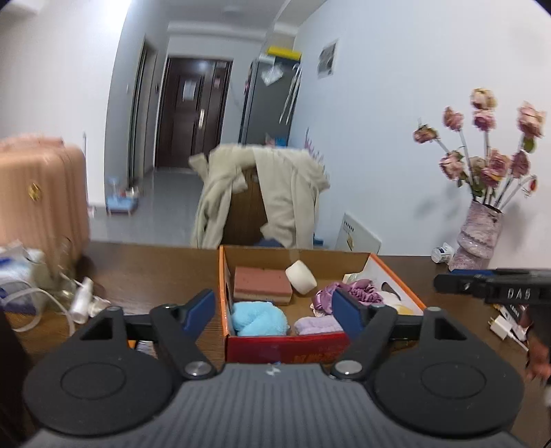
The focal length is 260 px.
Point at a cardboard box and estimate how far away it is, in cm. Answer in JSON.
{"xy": [328, 266], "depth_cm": 52.5}
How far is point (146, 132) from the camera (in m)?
3.47
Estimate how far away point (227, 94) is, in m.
3.93
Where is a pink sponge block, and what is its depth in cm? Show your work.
Location: (253, 283)
Edge pixels: (234, 282), (291, 287)
Size in pixels = √((291 - 234)² + (287 - 282)²) = 57 px
Physical size ≈ 9.8 cm
Depth = focal length × physical size / size in pixels = 260 × 9.8 / 57 = 44.7 cm
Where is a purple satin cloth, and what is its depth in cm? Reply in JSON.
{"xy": [362, 289], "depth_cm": 40.6}
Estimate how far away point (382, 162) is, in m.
1.22
